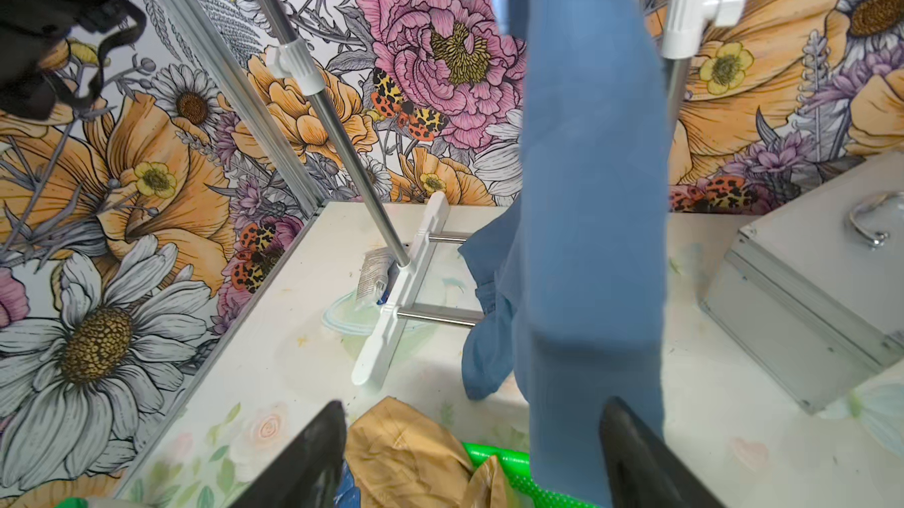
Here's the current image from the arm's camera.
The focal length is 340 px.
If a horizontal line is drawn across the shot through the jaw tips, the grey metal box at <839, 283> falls above it.
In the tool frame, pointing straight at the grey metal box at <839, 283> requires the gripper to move down.
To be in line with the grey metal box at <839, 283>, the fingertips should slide 0.36 meters to the right.
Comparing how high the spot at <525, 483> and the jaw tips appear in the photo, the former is lower.
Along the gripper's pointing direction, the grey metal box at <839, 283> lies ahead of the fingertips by 0.21 meters.
